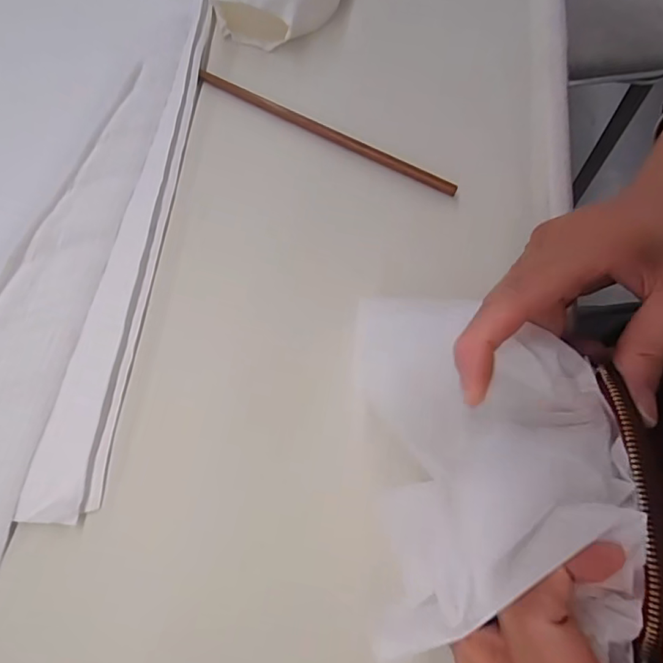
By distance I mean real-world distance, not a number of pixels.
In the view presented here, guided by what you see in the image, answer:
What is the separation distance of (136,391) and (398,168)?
19.9cm

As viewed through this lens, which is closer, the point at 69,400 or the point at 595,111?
the point at 69,400

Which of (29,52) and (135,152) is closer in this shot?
(135,152)

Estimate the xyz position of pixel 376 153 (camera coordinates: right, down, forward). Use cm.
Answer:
(2.8, -11.0, 29.4)

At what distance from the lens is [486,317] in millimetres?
191

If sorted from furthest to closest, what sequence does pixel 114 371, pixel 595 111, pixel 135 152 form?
1. pixel 595 111
2. pixel 135 152
3. pixel 114 371

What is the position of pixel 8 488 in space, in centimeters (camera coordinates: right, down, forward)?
(-15.2, 7.3, 23.2)

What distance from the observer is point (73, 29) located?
0.32 meters

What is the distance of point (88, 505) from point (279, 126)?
0.799 feet

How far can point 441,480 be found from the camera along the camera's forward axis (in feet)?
0.61

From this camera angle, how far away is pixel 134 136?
0.957ft

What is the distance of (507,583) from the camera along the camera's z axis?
161 mm

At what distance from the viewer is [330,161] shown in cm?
30.3

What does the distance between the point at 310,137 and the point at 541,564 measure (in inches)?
10.14

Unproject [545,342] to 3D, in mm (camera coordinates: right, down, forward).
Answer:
(90, 4, 211)

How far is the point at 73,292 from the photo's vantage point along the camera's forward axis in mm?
258

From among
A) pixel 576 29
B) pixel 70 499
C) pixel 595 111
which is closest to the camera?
pixel 70 499

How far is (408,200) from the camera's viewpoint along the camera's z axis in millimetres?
298

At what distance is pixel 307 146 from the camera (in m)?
0.30

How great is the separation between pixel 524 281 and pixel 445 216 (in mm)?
117

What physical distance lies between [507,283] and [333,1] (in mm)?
271

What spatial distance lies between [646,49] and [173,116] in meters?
0.75

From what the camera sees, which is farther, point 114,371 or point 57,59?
point 57,59
